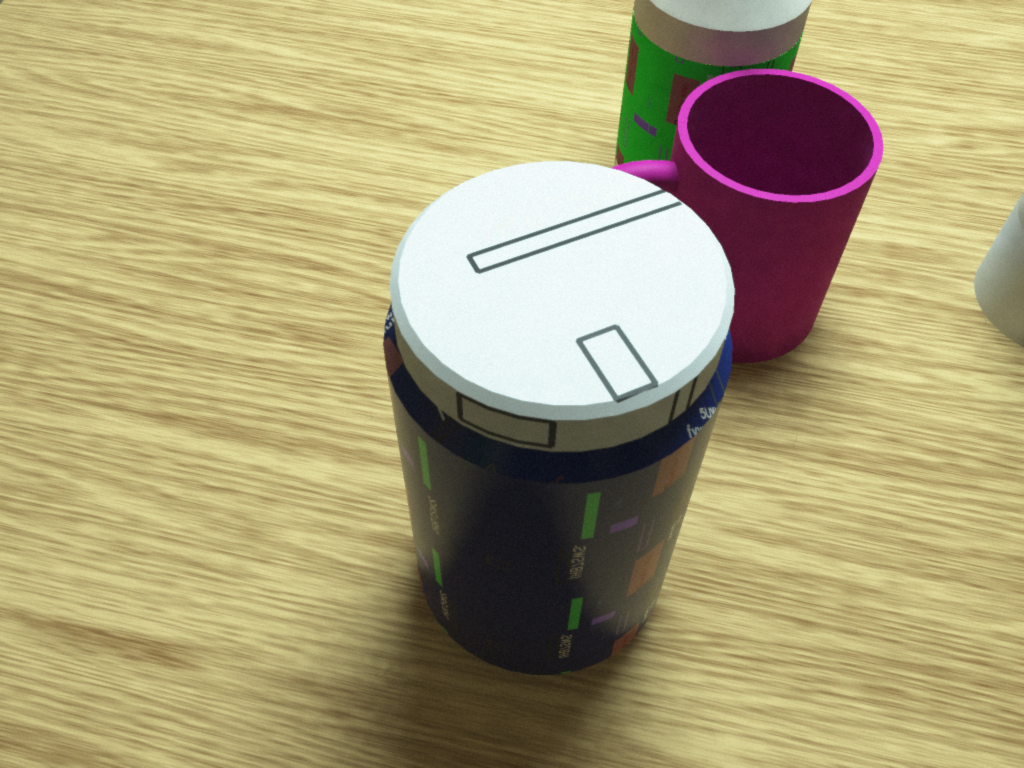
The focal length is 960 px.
[request] For this image, is the jar at (553, 403) less than 16in away from the camera?
[reply] yes
[request] Work out how far the point at (196, 309) is from the camera's viewpoint. Measure in inches. Round it.
[reply] 15in
[request] Which one is less deep in the scene, the mug at (774, 155) or the point at (514, 593)?
[reply] the point at (514, 593)
[request] Depth difference? the point at (588, 694) vs. the point at (721, 282). Measure in inches. Round it.
[reply] 3in
[request] What's the distance to the point at (713, 376) from the camera position? Measure in inches. Round it.
[reply] 8in
[request] Find which of the point at (812, 547) and the point at (861, 83) lies farther from the camera.
[reply] the point at (861, 83)
[request] How far are the point at (196, 309) and the mug at (774, 155) from each other? Measure in inches. Round it.
[reply] 9in
